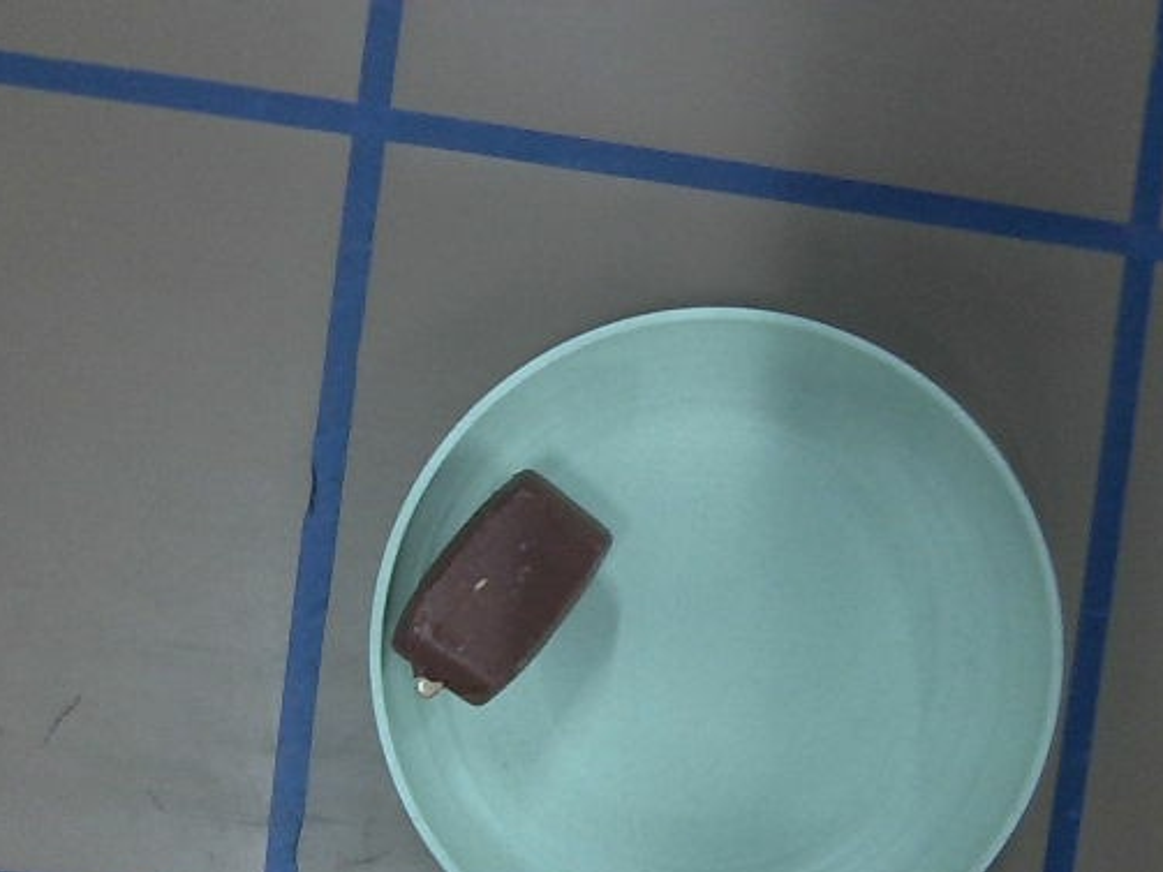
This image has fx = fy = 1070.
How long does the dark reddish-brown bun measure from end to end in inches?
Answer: About 2.5 inches.
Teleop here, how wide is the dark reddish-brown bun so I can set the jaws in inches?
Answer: 1.4 inches, roughly.
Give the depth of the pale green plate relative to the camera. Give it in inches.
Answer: Looks like 13.1 inches.
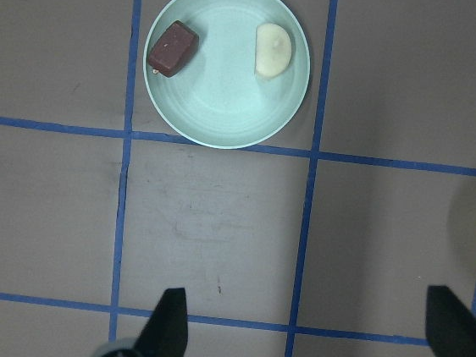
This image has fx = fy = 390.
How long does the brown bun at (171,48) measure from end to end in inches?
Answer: About 2.5 inches.
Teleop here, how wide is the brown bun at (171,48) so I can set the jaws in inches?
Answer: 1.5 inches, roughly.
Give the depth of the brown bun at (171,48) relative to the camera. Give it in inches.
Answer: Looks like 17.7 inches.
